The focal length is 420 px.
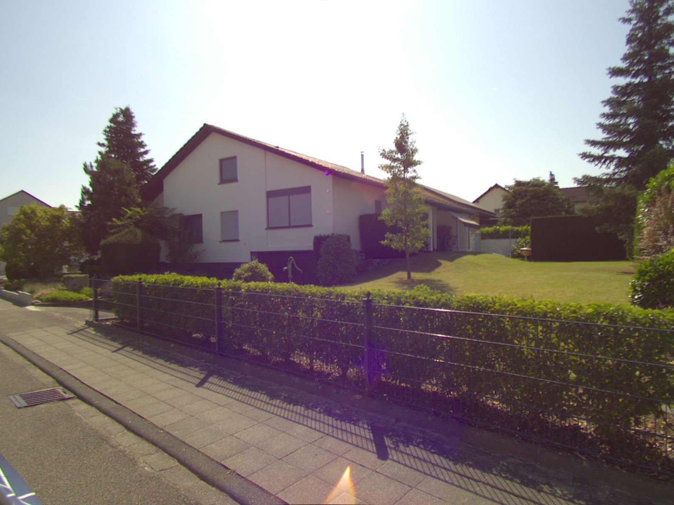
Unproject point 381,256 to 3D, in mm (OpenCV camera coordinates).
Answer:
(1898, 148, 18188)

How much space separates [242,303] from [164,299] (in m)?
2.32

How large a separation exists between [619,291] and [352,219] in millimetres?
10976

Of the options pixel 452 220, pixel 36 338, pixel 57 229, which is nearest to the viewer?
pixel 36 338

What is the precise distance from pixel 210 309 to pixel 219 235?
1451 cm

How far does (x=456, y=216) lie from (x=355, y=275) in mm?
10539

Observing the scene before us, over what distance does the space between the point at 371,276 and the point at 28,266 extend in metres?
14.8

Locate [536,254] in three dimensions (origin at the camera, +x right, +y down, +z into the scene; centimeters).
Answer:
(1205, 11, 2581)

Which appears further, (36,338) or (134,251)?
(134,251)

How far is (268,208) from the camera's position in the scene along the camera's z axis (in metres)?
18.7

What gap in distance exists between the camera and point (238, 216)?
1956 centimetres

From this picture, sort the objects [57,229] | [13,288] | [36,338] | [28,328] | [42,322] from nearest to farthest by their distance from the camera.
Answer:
[36,338]
[28,328]
[42,322]
[13,288]
[57,229]

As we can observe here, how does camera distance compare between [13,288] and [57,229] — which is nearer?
[13,288]

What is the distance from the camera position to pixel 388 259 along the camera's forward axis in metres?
18.1

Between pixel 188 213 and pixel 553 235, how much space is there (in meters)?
20.9

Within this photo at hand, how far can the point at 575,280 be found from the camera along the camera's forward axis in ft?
39.4

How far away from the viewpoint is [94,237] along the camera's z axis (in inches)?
753

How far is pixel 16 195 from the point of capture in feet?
180

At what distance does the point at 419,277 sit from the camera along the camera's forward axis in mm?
14871

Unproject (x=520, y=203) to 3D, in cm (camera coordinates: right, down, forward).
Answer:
(1372, -358, 3177)

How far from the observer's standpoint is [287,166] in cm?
1809

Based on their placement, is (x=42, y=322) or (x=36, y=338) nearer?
(x=36, y=338)

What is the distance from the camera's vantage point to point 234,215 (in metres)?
19.9
